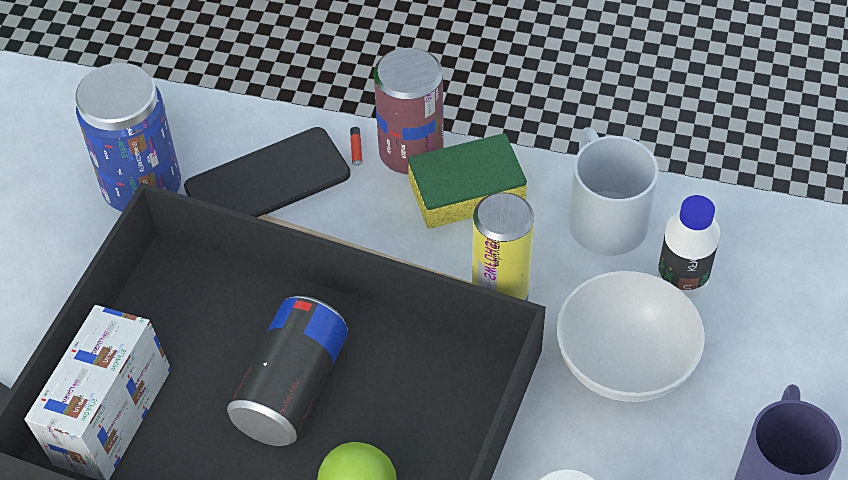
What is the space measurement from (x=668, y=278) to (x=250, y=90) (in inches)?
46.89

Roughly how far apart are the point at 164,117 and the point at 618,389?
494 mm

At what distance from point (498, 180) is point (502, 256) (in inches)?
6.28

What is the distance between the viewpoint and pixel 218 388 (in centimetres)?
130.6

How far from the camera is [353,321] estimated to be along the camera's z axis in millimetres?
1345

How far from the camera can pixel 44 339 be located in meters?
1.25

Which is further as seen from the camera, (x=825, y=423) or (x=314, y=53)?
(x=314, y=53)

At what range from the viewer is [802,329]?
1335 mm

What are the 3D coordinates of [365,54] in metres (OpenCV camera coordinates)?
(-0.098, -0.312, 2.422)

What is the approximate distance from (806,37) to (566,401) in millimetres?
1336

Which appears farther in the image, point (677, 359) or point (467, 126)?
point (467, 126)

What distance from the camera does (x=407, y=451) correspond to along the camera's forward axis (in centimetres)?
126.5

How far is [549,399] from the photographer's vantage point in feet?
4.25

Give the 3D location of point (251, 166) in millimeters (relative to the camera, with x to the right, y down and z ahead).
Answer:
(-174, -74, 1450)

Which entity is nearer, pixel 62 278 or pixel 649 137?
pixel 62 278

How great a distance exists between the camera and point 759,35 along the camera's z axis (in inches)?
95.75

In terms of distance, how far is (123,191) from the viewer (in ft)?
4.57
